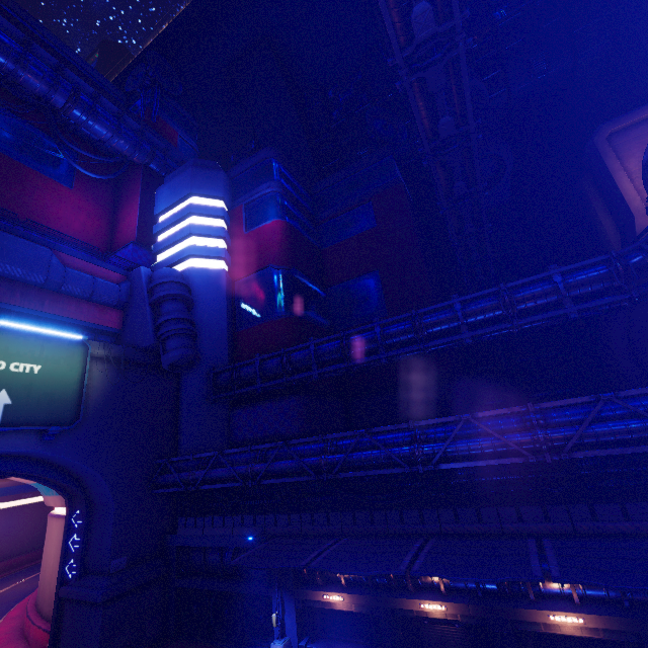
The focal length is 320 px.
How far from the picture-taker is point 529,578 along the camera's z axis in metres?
9.83

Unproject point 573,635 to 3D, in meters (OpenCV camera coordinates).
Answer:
(9.63, 12.02, 12.51)

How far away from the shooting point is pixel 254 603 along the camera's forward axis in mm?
19141

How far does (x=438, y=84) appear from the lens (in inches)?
540

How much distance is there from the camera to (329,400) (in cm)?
2805

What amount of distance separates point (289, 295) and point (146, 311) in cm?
1157

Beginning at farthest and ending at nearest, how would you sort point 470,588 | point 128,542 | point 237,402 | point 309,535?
point 237,402, point 128,542, point 309,535, point 470,588

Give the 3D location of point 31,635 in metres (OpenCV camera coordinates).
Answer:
(-19.95, 21.26, 22.12)

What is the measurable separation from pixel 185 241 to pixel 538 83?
174ft

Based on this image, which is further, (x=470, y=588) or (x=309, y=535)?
(x=309, y=535)

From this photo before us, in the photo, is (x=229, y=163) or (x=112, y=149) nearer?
(x=112, y=149)

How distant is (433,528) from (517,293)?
1280 cm

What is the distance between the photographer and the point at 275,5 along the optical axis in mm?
47875

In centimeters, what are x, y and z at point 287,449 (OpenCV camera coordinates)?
(-207, 700, 1814)

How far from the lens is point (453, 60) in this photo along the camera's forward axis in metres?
13.3

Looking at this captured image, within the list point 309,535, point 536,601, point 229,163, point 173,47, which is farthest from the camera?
point 229,163

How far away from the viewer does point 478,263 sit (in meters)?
29.5

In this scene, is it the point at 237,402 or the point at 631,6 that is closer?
the point at 237,402

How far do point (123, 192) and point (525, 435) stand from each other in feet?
150

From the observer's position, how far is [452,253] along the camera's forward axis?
49.5 metres

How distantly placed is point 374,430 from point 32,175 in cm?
3985

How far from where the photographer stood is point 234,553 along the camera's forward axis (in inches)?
798

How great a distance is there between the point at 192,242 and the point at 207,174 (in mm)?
8732
